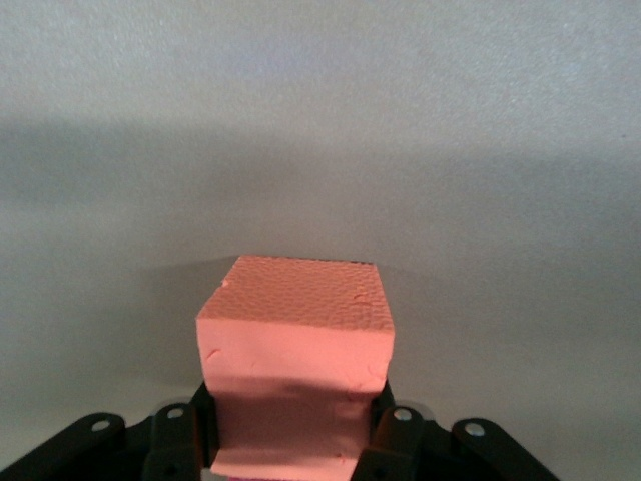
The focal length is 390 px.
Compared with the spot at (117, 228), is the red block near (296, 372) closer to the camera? yes
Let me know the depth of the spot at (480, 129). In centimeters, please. approximately 15.2 cm
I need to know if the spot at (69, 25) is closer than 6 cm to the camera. no
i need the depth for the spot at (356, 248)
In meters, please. approximately 0.169 m
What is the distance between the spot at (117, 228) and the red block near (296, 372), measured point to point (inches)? approximately 4.1 in
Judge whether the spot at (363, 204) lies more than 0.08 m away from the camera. yes
